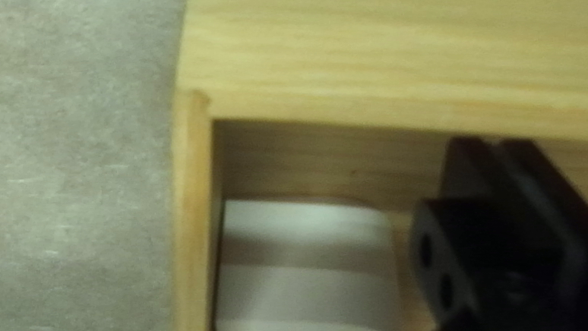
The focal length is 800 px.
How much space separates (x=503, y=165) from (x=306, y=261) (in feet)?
0.243

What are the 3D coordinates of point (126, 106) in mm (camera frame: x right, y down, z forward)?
(-44, -16, 211)

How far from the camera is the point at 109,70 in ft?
0.661

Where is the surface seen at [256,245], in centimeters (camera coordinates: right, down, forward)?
(-1.0, 2.1, 21.3)

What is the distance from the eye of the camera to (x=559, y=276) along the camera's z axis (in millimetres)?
129

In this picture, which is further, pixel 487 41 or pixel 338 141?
pixel 338 141

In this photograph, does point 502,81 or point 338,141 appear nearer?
point 502,81

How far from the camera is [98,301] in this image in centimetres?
28.4

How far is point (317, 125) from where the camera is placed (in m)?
0.202

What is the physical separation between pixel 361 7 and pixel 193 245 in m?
0.046

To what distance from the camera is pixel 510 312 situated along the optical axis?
0.382 ft

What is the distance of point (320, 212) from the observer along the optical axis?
0.721 feet

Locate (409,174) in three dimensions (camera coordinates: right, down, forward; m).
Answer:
(0.028, 0.002, 0.214)

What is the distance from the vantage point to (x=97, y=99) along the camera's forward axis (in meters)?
0.209

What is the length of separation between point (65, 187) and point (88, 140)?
0.024 m

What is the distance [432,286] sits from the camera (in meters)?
0.149

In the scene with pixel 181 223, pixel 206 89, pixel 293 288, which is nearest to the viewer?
pixel 206 89

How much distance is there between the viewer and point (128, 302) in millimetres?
284

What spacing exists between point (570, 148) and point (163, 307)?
0.146 meters

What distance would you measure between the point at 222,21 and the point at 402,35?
2.6 cm

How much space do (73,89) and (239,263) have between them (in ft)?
0.205

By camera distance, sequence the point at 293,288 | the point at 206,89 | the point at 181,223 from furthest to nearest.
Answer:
1. the point at 293,288
2. the point at 181,223
3. the point at 206,89
